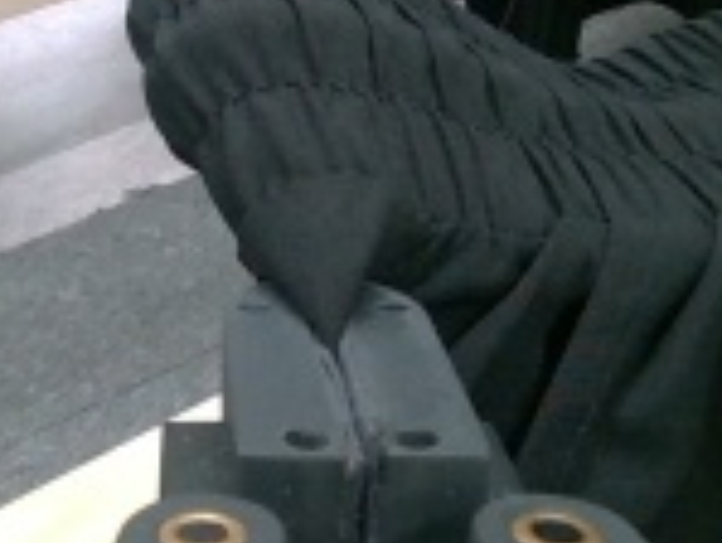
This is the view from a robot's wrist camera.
**In this image, which is closer: pixel (55, 118) or pixel (157, 303)?**
Pixel (157, 303)

**Depth order question: does pixel (147, 424) come after pixel (55, 113) going away from the camera? (Y/N)**
N

**Camera distance of pixel (99, 181)?**
~164 centimeters

**So which is further, pixel (331, 496) or pixel (55, 264)?**
Pixel (55, 264)

**How far apart are pixel (147, 424) and pixel (55, 264) in real space, point to point?**
~35 centimeters

